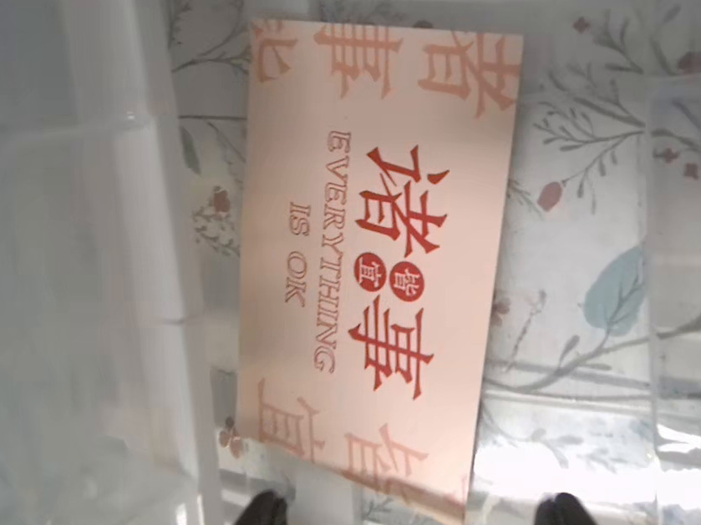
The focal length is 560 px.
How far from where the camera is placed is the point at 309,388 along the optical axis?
8.33 inches

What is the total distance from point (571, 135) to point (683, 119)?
0.029m

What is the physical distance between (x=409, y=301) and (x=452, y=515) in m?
0.065

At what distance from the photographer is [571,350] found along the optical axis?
16.2 cm

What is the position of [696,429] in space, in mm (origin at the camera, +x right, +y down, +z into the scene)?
(96, 43, 148)

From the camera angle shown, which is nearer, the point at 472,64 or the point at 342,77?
the point at 472,64

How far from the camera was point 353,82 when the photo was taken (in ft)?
0.579

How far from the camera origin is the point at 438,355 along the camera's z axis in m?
0.180

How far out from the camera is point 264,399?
22.3 centimetres

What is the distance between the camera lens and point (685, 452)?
15.1 cm

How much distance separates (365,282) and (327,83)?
0.205ft

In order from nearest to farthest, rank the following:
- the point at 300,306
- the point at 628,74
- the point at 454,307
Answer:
the point at 628,74 → the point at 454,307 → the point at 300,306

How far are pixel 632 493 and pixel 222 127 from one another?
0.179m

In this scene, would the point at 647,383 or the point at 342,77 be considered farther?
the point at 342,77

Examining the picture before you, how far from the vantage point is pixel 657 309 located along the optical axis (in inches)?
5.77

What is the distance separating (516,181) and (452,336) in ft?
0.162

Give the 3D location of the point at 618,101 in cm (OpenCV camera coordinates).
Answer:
(7.2, -4.1, 14.0)

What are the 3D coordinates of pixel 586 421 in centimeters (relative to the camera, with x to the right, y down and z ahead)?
(7.1, 4.4, 16.5)

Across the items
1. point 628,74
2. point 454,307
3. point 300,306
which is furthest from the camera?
point 300,306

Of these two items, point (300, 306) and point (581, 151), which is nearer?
point (581, 151)

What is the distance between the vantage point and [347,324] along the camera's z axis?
196mm

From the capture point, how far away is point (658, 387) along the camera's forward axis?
0.496 ft

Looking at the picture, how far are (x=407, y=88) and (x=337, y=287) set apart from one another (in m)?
0.067
